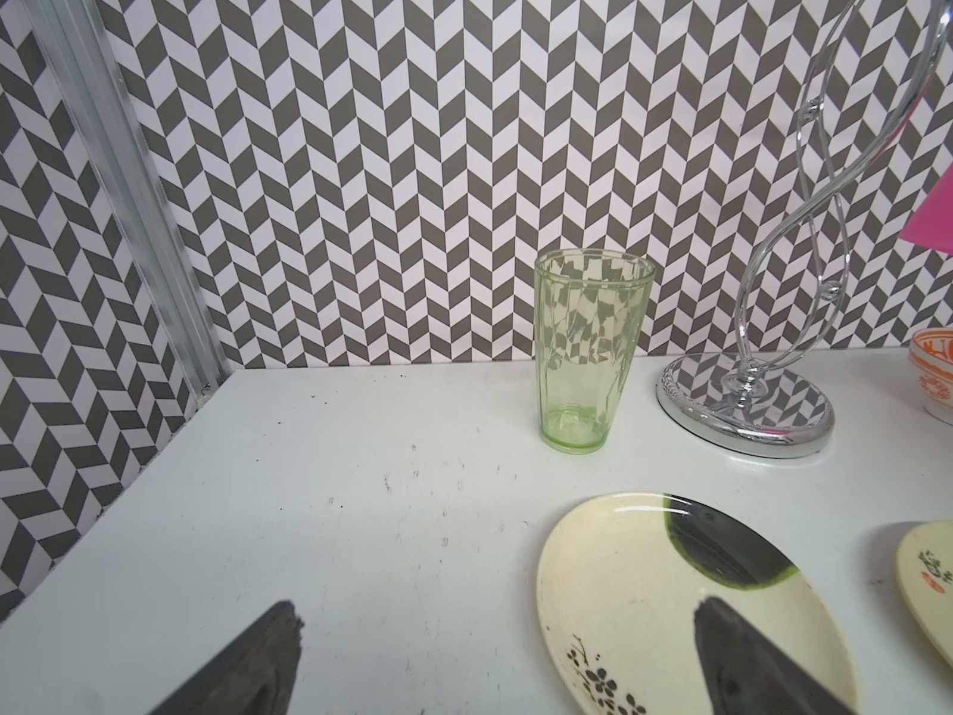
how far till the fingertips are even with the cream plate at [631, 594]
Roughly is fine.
Roughly 0.10 meters ahead of the tips.

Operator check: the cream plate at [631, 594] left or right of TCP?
I'd say right.

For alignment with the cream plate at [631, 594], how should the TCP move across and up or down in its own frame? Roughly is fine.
Go 0.09 meters to the right and 0.12 meters down.

